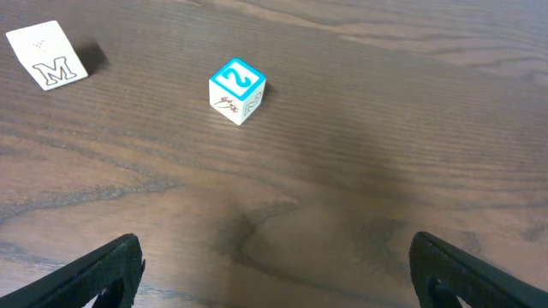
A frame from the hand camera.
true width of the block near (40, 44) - 3.1cm
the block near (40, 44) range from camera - 18.1cm
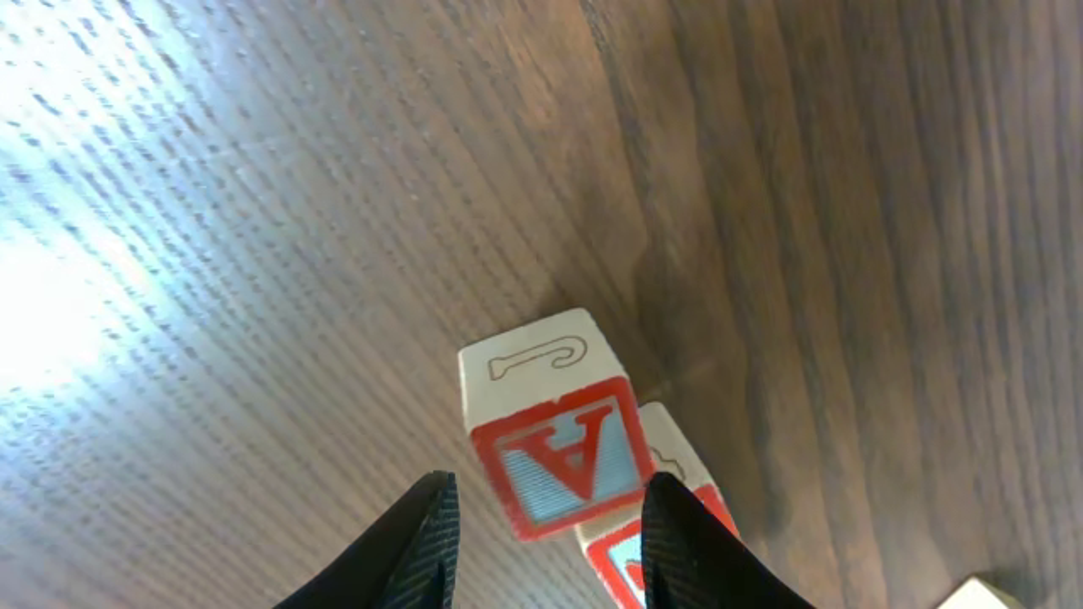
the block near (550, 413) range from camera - 9.7cm
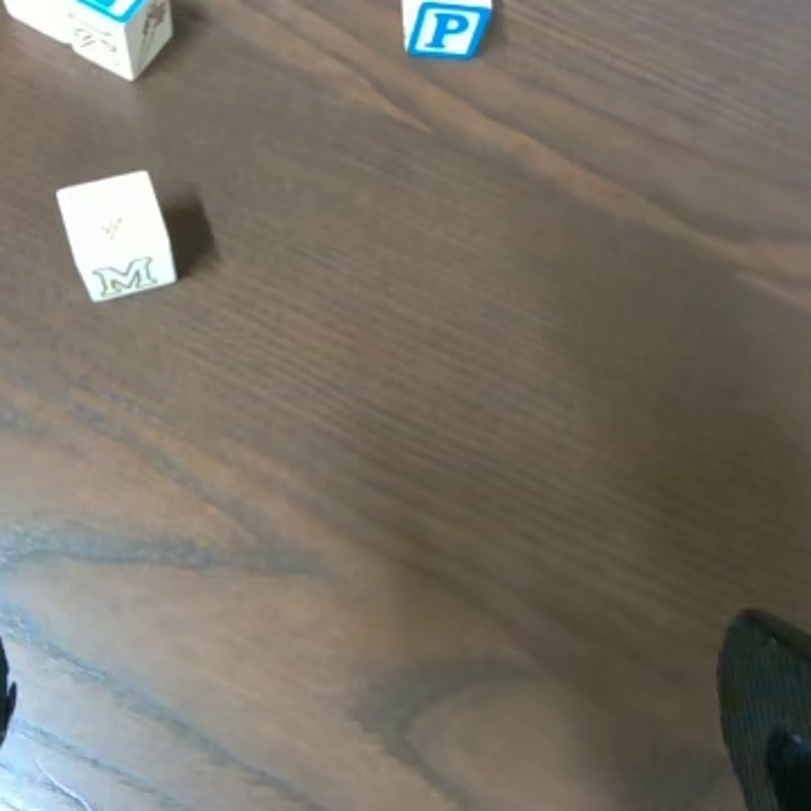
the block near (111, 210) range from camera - 23.9cm
